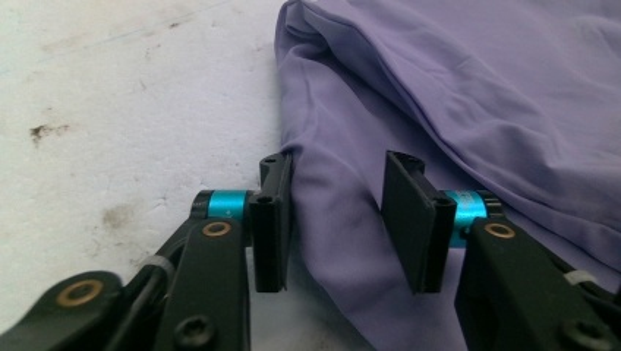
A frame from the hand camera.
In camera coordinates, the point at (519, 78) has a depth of 0.133 meters.
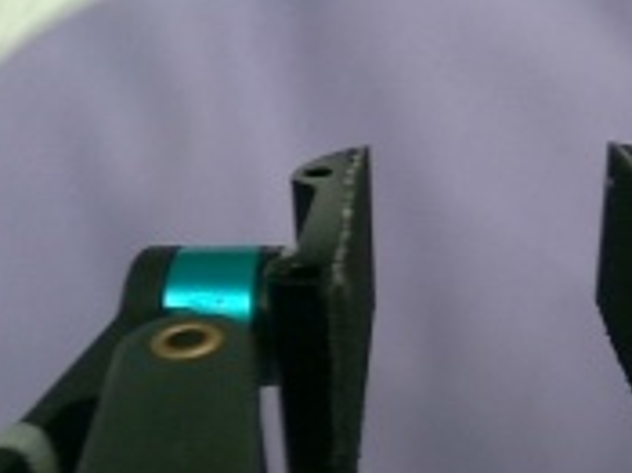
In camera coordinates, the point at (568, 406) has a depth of 0.153 meters.
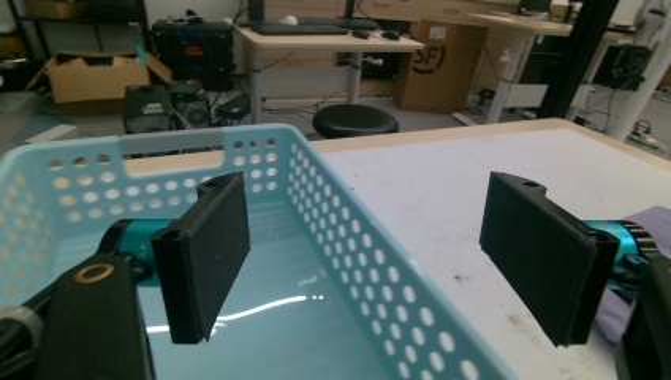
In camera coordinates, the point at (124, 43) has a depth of 2.490 meters.
